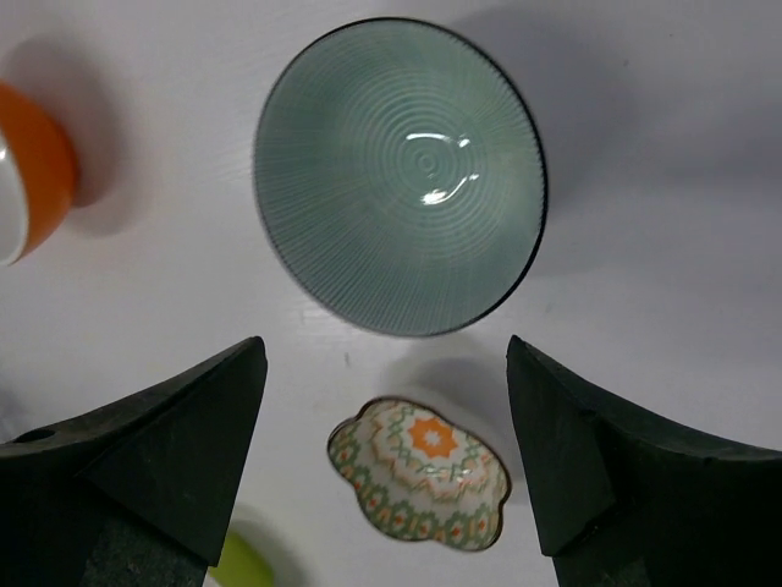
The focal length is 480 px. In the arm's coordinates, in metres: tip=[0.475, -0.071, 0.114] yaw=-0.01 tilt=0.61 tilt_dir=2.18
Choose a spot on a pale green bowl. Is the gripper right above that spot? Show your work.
Pale green bowl: at (400, 165)
Spot straight below the gripper: (433, 295)
Gap right in the picture ≈ -0.030 m
Gap up in the picture ≈ 0.043 m
Picture right, in the arm's axes = (cos(yaw), sin(yaw)) = (cos(-0.01), sin(-0.01)) = (1.000, -0.010)
Picture up, in the arm's axes = (-sin(yaw), cos(yaw)) = (0.010, 1.000)
Move = gap right × picture right + gap up × picture up = -0.030 × (1.000, -0.010) + 0.043 × (0.010, 1.000) = (-0.030, 0.043) m
New position = tip + move = (0.475, -0.071) + (-0.030, 0.043) = (0.445, -0.028) m
Length of the move = √((-0.030)² + 0.043²) = 0.052 m
Lined up (within 0.02 m)? 0.052 ≥ 0.02, so no
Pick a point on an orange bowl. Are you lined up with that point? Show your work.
Orange bowl: at (37, 152)
Spot straight below the gripper: (433, 295)
Gap right in the picture ≈ -0.239 m
Gap up in the picture ≈ 0.046 m
Picture right, in the arm's axes = (cos(yaw), sin(yaw)) = (cos(-0.01), sin(-0.01)) = (1.000, -0.010)
Picture up, in the arm's axes = (-sin(yaw), cos(yaw)) = (0.010, 1.000)
Move = gap right × picture right + gap up × picture up = -0.239 × (1.000, -0.010) + 0.046 × (0.010, 1.000) = (-0.239, 0.048) m
New position = tip + move = (0.475, -0.071) + (-0.239, 0.048) = (0.236, -0.023) m
Length of the move = √((-0.239)² + 0.048²) = 0.244 m
Lined up (within 0.02 m)? 0.244 ≥ 0.02, so no
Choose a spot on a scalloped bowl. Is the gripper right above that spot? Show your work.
Scalloped bowl: at (428, 482)
Spot straight below the gripper: (433, 295)
Gap right in the picture ≈ -0.014 m
Gap up in the picture ≈ -0.133 m
Picture right, in the arm's axes = (cos(yaw), sin(yaw)) = (cos(-0.01), sin(-0.01)) = (1.000, -0.010)
Picture up, in the arm's axes = (-sin(yaw), cos(yaw)) = (0.010, 1.000)
Move = gap right × picture right + gap up × picture up = -0.014 × (1.000, -0.010) + (-0.133) × (0.010, 1.000) = (-0.015, -0.133) m
New position = tip + move = (0.475, -0.071) + (-0.015, -0.133) = (0.460, -0.204) m
Length of the move = √((-0.015)² + (-0.133)²) = 0.134 m
Lined up (within 0.02 m)? 0.134 ≥ 0.02, so no
